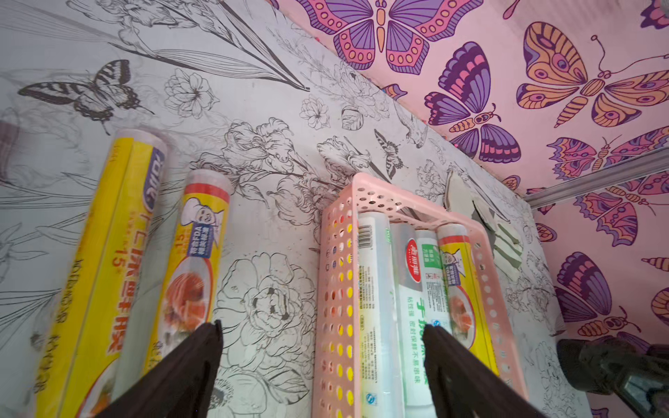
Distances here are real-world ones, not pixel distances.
Q1. What's the distance between the spot at [422, 377] and the spot at [433, 380]? A rough figure will do.
A1. About 20 cm

Q2. Which one is deeper in the image, the spot at [422, 377] or the spot at [433, 380]?
A2. The spot at [422, 377]

Q3. Estimate how far from the lens the spot at [430, 271] is. A rough figure will do.
A3. About 32 cm

Q4. camera to the spot at [551, 170] distance pls
A rough figure will do.
A4. About 66 cm

Q5. The spot at [263, 159] is how far from the camera? A rough figure will do.
A5. About 30 cm

Q6. how far away is the spot at [551, 170] from the spot at [430, 271]
A rough figure will do.
A6. About 63 cm

Q7. I need to know: is the spot at [525, 201] over 50 cm from the camera?
A7. Yes

